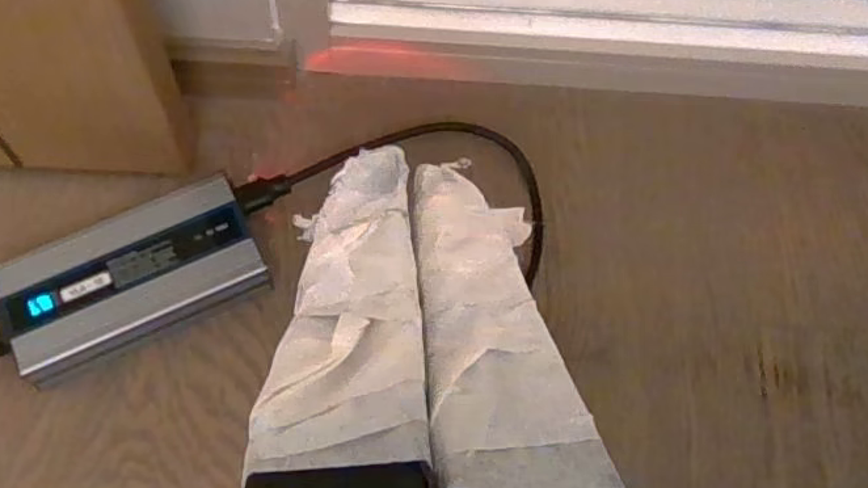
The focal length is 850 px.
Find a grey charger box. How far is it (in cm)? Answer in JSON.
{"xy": [92, 293], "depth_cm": 73.4}
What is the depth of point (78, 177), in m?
0.840
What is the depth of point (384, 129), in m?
0.838
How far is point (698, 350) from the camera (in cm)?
74.1
